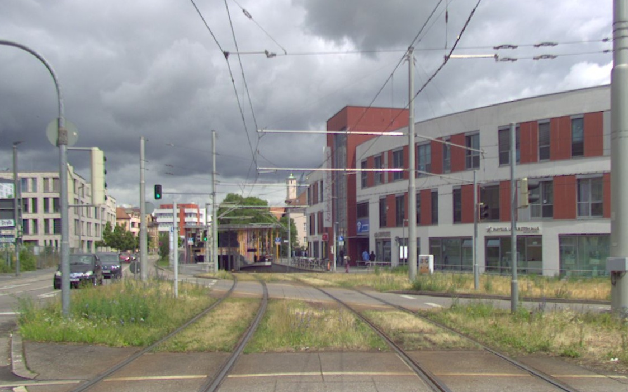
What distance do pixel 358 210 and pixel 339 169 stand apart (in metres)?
7.49

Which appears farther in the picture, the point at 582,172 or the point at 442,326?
the point at 582,172

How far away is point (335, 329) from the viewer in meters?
10.6

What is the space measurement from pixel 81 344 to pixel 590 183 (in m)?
36.2

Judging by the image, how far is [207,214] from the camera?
49.6m

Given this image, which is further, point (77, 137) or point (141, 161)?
point (141, 161)

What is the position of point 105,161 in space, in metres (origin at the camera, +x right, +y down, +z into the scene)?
(-4.27, -0.67, 11.55)

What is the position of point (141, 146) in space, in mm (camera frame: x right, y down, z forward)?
(-7881, -2192, 25774)

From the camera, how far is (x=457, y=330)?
468 inches

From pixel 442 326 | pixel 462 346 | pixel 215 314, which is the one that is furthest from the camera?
pixel 215 314

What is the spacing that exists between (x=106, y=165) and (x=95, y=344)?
400cm

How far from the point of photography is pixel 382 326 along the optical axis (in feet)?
41.7

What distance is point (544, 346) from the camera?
8.79m

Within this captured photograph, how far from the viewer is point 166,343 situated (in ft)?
33.8

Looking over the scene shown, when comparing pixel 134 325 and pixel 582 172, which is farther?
pixel 582 172

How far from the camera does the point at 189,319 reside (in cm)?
1392

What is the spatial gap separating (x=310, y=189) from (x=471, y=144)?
3701cm

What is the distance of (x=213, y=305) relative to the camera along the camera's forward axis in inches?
740

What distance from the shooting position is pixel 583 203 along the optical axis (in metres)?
38.1

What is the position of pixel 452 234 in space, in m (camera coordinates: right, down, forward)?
(11.00, 2.98, 44.13)

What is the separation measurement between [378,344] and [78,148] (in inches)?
281

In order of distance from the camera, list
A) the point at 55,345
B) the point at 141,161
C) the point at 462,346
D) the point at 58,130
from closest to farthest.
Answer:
the point at 55,345
the point at 462,346
the point at 58,130
the point at 141,161

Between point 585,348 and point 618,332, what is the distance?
1.38 m
